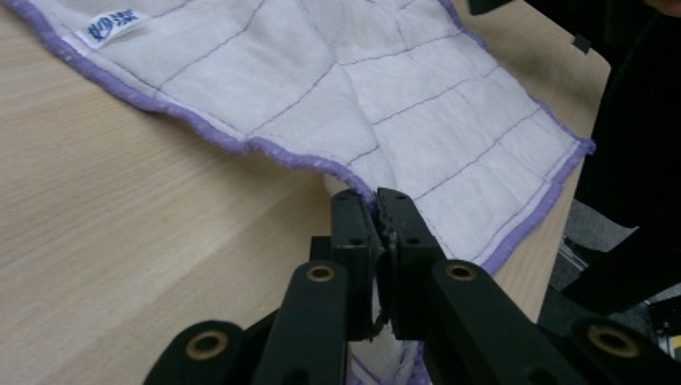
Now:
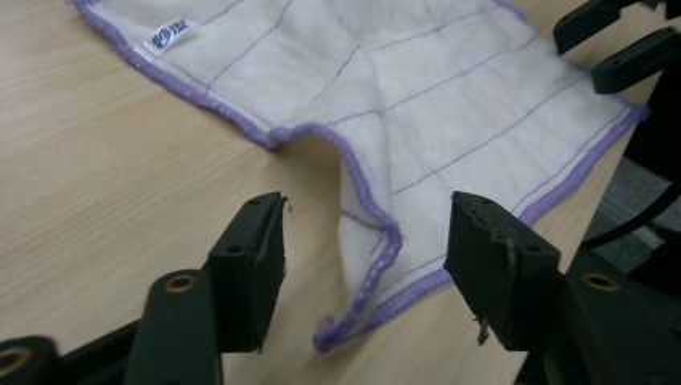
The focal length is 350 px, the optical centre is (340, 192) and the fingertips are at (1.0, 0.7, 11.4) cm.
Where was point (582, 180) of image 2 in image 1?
[548, 211]
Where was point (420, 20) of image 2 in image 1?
[391, 38]
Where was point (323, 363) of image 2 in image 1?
out of view
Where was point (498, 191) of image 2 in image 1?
[475, 223]
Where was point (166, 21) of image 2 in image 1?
[107, 9]
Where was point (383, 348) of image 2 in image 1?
out of view
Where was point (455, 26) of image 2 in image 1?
[424, 48]
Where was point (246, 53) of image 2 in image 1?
[208, 55]
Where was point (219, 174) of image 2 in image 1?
[169, 196]
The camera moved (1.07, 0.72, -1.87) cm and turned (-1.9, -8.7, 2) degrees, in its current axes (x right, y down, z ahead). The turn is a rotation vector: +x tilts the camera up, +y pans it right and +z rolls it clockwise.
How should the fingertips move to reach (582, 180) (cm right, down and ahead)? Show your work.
Match in image 1: (548, 211)
Lens distortion: small
Without the rotation = (548, 211) rotated by (1.9, 8.7, -2) degrees = (628, 192)
Disparity in x = 628 - 582 = 46 px
Pixels from centre = 628 - 340 = 288 px
Depth = (focal length · move right - pixels from centre · move ahead) / disparity = (350 · 1.07 - 288 · (-1.87)) / 46 = (374.5 - (-538.56)) / 46 = 913.06 / 46 = 19.8 cm
Right of the camera = (x - centre x) · depth / focal length = (582 - 340) · 19.8 / 350 = 13.7 cm
Down from the camera = (y - centre y) · depth / focal length = (180 - 192) · 19.8 / 350 = -0.7 cm
From the fingertips = (right, down, depth) - fingertips = (13.7, -0.7, 19.8) - (1.0, 0.7, 11.4) = (12.7, -1.4, 8.4) cm
If I closed now, would that point be between the fingertips? no
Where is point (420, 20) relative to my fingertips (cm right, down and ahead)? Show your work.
Match in image 1: (391, 38)
Lens distortion: small
Without the rotation = (391, 38) rotated by (1.9, 8.7, -2) degrees = (442, 16)
Disparity in x = 442 - 420 = 22 px
Pixels from centre = 442 - 340 = 102 px
Depth = (focal length · move right - pixels from centre · move ahead) / disparity = (350 · 1.07 - 102 · (-1.87)) / 22 = (374.5 - (-190.74)) / 22 = 565.24 / 22 = 25.7 cm
Right of the camera ≈ 5.9 cm
Down from the camera ≈ -12.8 cm
From the fingertips = (right, down, depth) - fingertips = (5.9, -12.8, 25.7) - (1.0, 0.7, 11.4) = (4.9, -13.5, 14.3) cm
If I closed now, would that point be between the fingertips? no
